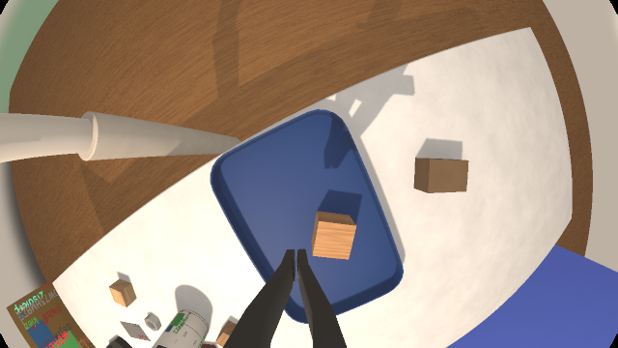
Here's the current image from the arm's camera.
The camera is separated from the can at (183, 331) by 234 mm.
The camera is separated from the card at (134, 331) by 296 mm.
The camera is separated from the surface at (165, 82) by 1095 mm.
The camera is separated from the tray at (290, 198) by 266 mm.
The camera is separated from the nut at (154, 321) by 279 mm.
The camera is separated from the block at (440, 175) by 231 mm.
